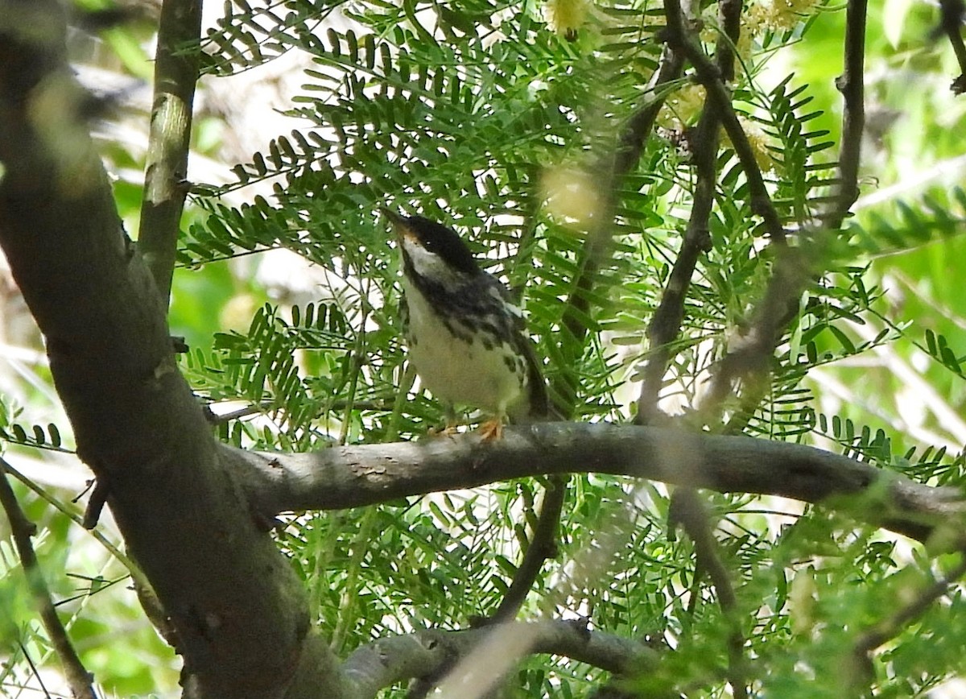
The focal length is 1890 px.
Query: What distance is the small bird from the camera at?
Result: 23.5 inches
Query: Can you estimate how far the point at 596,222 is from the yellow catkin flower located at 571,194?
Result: 0.4 inches
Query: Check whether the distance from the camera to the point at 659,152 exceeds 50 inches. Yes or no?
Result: no
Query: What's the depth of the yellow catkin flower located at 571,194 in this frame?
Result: 18.9 inches
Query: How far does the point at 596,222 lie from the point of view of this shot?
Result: 18.9 inches
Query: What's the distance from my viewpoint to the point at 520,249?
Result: 19.4 inches
